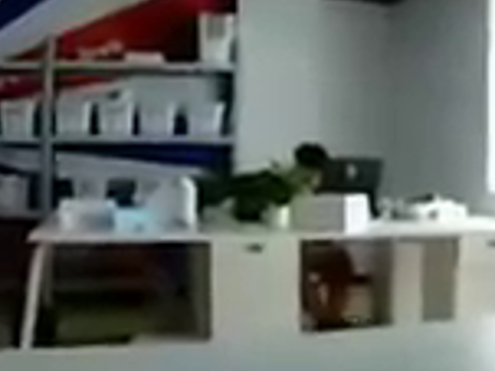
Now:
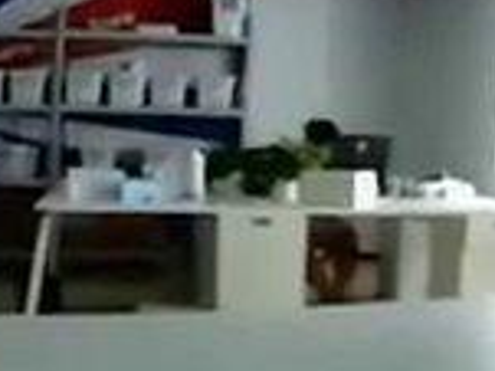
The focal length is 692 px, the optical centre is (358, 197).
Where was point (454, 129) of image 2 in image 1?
[443, 150]
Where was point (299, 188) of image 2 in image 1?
[291, 213]
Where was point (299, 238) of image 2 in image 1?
[293, 263]
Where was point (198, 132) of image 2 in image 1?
[188, 160]
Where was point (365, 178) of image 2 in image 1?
[356, 202]
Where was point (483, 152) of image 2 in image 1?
[473, 172]
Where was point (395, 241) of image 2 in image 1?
[388, 263]
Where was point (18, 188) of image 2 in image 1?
[10, 220]
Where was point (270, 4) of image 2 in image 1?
[257, 30]
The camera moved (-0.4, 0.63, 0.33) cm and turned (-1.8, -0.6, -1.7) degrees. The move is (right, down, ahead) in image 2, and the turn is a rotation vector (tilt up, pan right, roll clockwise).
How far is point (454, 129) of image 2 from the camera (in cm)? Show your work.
Match in image 1: (443, 150)
Lens distortion: small
Corrected for the turn = (443, 150) rotated by (1.8, 0.6, 1.7) degrees = (452, 131)
Parallax in x = 452 - 454 = -2 px, too small to triangulate
Estimated depth ≈ 484.0 cm
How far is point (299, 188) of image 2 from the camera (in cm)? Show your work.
Match in image 1: (291, 213)
Lens distortion: small
Corrected for the turn = (291, 213) rotated by (1.8, 0.6, 1.7) degrees = (298, 189)
Parallax in x = 298 - 299 = -1 px, too small to triangulate
Estimated depth ≈ 313.9 cm
